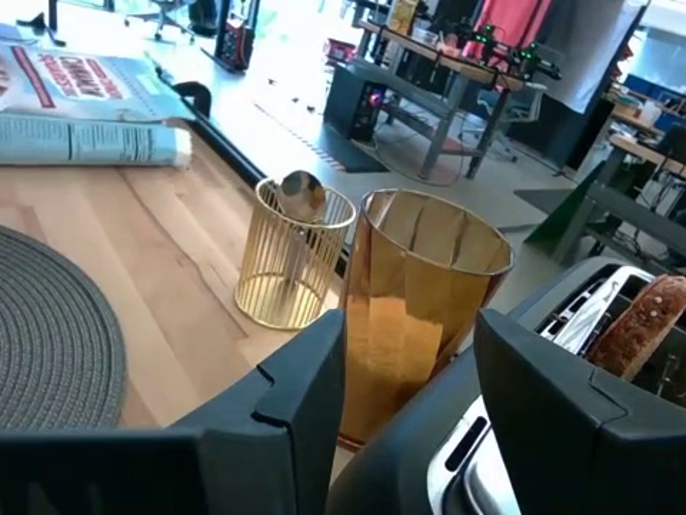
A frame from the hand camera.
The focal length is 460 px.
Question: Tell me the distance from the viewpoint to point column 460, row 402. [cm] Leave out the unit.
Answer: 11.7

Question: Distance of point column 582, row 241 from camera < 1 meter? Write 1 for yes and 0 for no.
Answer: 0

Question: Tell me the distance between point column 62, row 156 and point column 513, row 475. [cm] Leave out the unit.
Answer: 53.5

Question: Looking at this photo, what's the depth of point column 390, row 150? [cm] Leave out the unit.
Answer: 405.6

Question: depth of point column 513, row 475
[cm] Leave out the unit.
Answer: 8.6

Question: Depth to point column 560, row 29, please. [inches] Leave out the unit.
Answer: 178.1

